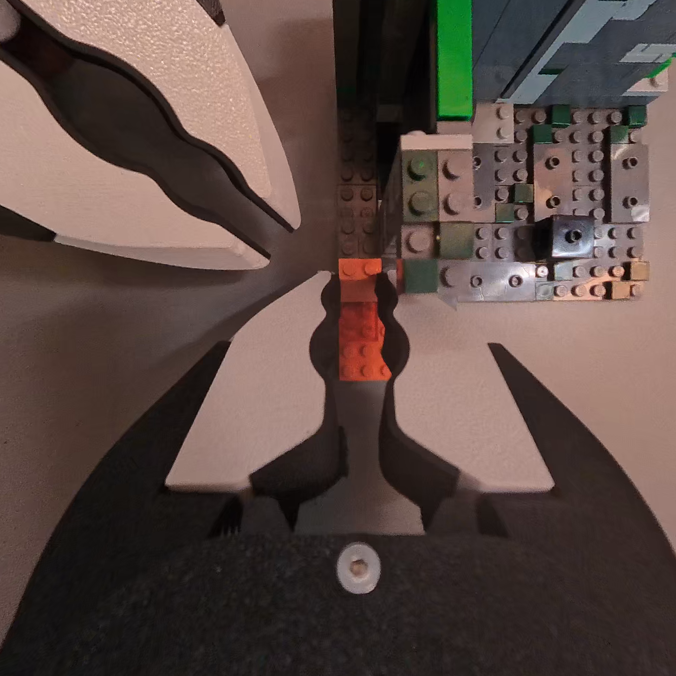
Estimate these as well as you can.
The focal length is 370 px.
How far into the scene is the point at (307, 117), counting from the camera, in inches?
5.9 inches
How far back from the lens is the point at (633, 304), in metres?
0.154 metres
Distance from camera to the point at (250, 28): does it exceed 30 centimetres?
Nope
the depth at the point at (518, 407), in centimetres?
7.7 centimetres
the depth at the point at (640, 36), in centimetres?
10.0 centimetres
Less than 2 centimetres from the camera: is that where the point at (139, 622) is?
Nope
